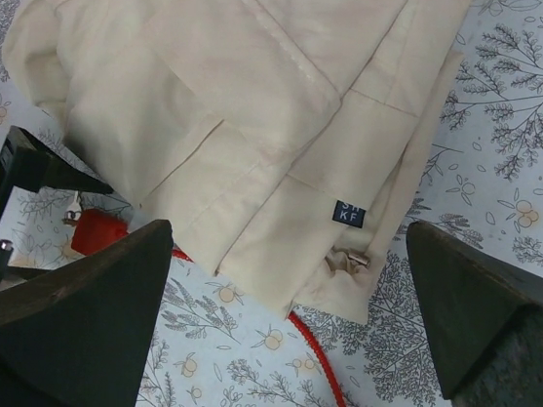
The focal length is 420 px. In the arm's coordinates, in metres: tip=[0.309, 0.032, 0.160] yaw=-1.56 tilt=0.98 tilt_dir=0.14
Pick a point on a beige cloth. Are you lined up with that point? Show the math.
Beige cloth: at (237, 77)
Spot straight below the gripper: (329, 223)
Offset right in the picture ≈ -0.047 m
Offset up in the picture ≈ 0.087 m
Picture right, in the arm's axes = (cos(yaw), sin(yaw)) = (cos(-1.56), sin(-1.56)) = (0.011, -1.000)
Picture up, in the arm's axes = (-sin(yaw), cos(yaw)) = (1.000, 0.011)
Move = offset right × picture right + offset up × picture up = -0.047 × (0.011, -1.000) + 0.087 × (1.000, 0.011) = (0.086, 0.048) m
New position = tip + move = (0.309, 0.032) + (0.086, 0.048) = (0.395, 0.080) m
Length of the move = √(0.086² + 0.048²) = 0.098 m
Lined up (within 0.02 m)? 0.098 ≥ 0.02, so no
